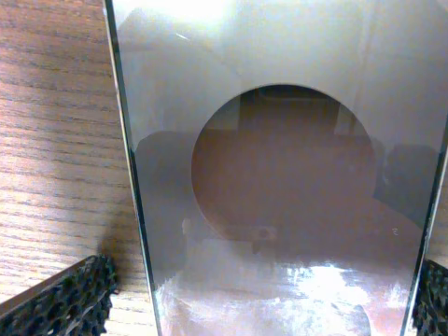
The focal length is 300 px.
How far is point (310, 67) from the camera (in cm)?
7.0
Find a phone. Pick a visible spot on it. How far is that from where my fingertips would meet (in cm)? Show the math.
Where the fingertips would meet: pixel (265, 275), depth ≈ 9.5 cm
Phone: pixel (289, 96), depth ≈ 7.3 cm
Ahead = object depth - fingertip depth = 7.3 - 9.5 = -2.2 cm
Right of the fingertips ≈ 0.6 cm
Down from the fingertips ≈ -5.1 cm
Total distance = √(ahead² + right² + down²) = √((-2.2)² + 0.6² + (-5.1)²) = 5.6 cm
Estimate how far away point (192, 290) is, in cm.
9.2
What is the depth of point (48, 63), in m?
0.075
